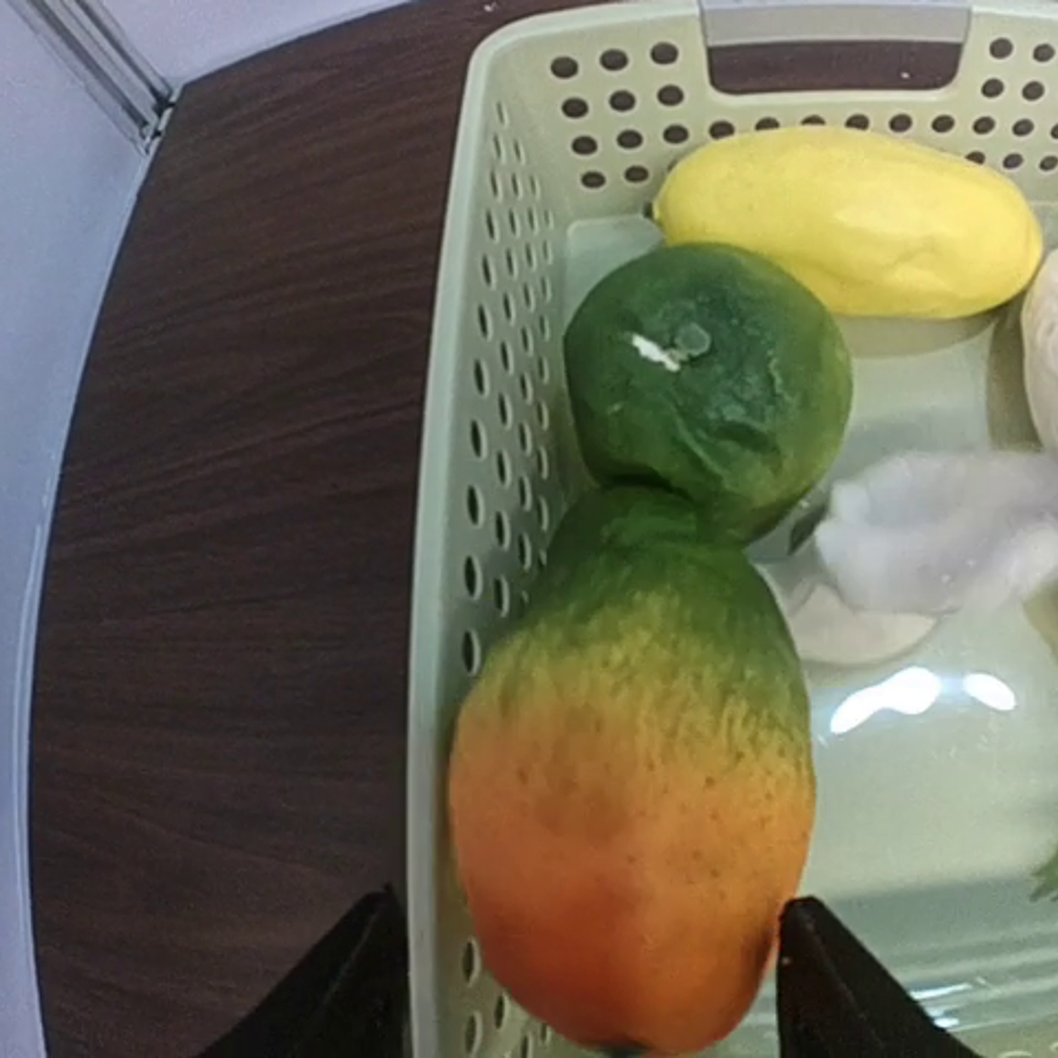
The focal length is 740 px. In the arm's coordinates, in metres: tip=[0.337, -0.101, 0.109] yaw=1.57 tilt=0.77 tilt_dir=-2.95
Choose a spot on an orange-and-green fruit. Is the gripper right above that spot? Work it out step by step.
Orange-and-green fruit: at (631, 776)
Going straight down, the gripper lands at: (591, 935)
Offset right in the picture ≈ 0.006 m
Offset up in the picture ≈ 0.022 m
Picture right, in the arm's axes = (cos(yaw), sin(yaw)) = (cos(1.57), sin(1.57)) = (0.001, 1.000)
Picture up, in the arm's axes = (-sin(yaw), cos(yaw)) = (-1.000, 0.001)
Move = offset right × picture right + offset up × picture up = 0.006 × (0.001, 1.000) + 0.022 × (-1.000, 0.001) = (-0.022, 0.006) m
Target = tip + move = (0.337, -0.101) + (-0.022, 0.006) = (0.315, -0.095) m
Length of the move = √((-0.022)² + 0.006²) = 0.023 m
Lined up (within 0.02 m)? 0.023 ≥ 0.02, so no
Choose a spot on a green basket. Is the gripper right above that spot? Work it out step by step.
Green basket: at (948, 794)
Going straight down, the gripper lands at: (591, 935)
Offset right in the picture ≈ 0.079 m
Offset up in the picture ≈ 0.015 m
Picture right, in the arm's axes = (cos(yaw), sin(yaw)) = (cos(1.57), sin(1.57)) = (0.001, 1.000)
Picture up, in the arm's axes = (-sin(yaw), cos(yaw)) = (-1.000, 0.001)
Move = offset right × picture right + offset up × picture up = 0.079 × (0.001, 1.000) + 0.015 × (-1.000, 0.001) = (-0.015, 0.079) m
Target = tip + move = (0.337, -0.101) + (-0.015, 0.079) = (0.322, -0.022) m
Length of the move = √((-0.015)² + 0.079²) = 0.080 m
Lined up (within 0.02 m)? 0.080 ≥ 0.02, so no
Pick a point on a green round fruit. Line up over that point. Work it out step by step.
Green round fruit: at (708, 369)
Going straight down, the gripper lands at: (591, 935)
Offset right in the picture ≈ 0.019 m
Offset up in the picture ≈ 0.109 m
Picture right, in the arm's axes = (cos(yaw), sin(yaw)) = (cos(1.57), sin(1.57)) = (0.001, 1.000)
Picture up, in the arm's axes = (-sin(yaw), cos(yaw)) = (-1.000, 0.001)
Move = offset right × picture right + offset up × picture up = 0.019 × (0.001, 1.000) + 0.109 × (-1.000, 0.001) = (-0.109, 0.019) m
Target = tip + move = (0.337, -0.101) + (-0.109, 0.019) = (0.228, -0.082) m
Length of the move = √((-0.109)² + 0.019²) = 0.111 m
Lined up before the move (within 0.02 m)? 0.111 ≥ 0.02, so no
